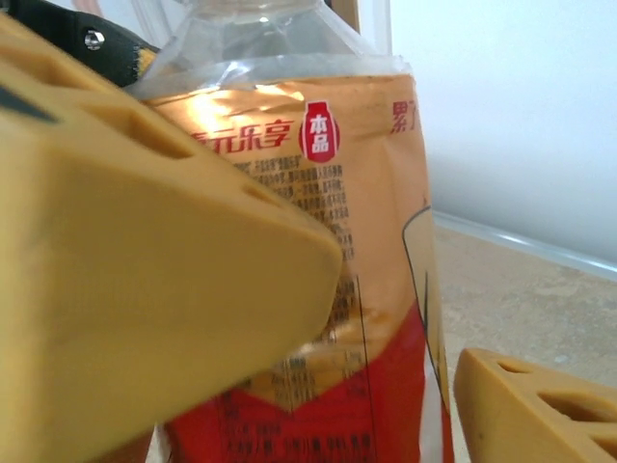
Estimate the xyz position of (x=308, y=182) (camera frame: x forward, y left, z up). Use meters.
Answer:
(0.068, 0.000, 0.008)

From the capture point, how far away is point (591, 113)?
49.7cm

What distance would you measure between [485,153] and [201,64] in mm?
651

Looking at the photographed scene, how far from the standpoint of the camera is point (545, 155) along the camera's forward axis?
22.28 inches

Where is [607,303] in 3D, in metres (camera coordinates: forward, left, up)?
(0.476, -0.381, -0.094)

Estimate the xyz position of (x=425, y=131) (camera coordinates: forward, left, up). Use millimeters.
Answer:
(689, -217, 177)

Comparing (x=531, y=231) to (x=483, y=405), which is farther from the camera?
(x=531, y=231)

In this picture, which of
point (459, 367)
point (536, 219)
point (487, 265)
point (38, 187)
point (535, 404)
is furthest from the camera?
point (536, 219)

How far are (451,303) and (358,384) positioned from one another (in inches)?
19.40

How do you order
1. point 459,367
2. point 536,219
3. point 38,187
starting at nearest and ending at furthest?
point 38,187
point 459,367
point 536,219

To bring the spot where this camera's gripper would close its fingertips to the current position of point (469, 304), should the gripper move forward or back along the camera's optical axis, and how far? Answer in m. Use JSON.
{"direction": "forward", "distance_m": 0.419}

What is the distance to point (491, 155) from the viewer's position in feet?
2.055

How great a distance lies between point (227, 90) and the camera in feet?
0.222

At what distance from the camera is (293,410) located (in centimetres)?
7.0

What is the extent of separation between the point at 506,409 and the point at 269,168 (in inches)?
2.45

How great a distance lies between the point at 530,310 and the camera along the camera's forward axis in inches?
19.24

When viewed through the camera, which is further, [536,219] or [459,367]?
[536,219]

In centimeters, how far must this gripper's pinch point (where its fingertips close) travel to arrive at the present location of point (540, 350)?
45.8

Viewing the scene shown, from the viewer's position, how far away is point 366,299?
71mm

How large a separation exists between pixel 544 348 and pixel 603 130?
0.299 meters

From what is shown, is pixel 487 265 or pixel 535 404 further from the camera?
pixel 487 265

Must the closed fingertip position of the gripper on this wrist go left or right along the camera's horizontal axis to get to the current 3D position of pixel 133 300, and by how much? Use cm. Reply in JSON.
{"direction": "left", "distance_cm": 1.6}

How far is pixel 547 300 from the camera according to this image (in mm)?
495

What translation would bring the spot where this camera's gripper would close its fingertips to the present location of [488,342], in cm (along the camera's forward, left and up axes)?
(36.9, -22.3, -10.6)

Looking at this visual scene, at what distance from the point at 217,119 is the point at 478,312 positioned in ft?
1.690

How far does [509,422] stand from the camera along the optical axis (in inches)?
2.72
